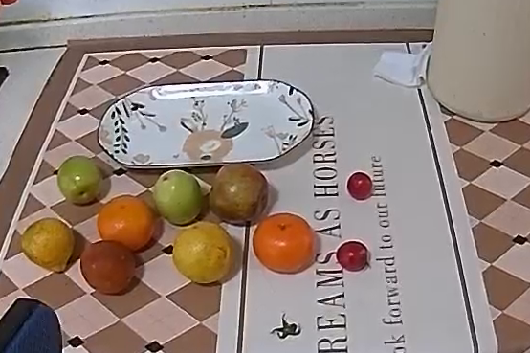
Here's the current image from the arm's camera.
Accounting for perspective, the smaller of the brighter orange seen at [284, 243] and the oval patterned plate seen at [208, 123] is the brighter orange.
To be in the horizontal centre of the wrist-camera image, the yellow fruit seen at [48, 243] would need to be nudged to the right.
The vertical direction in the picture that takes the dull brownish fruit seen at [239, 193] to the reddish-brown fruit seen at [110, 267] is down.
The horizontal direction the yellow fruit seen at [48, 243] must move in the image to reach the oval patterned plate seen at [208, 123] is right.
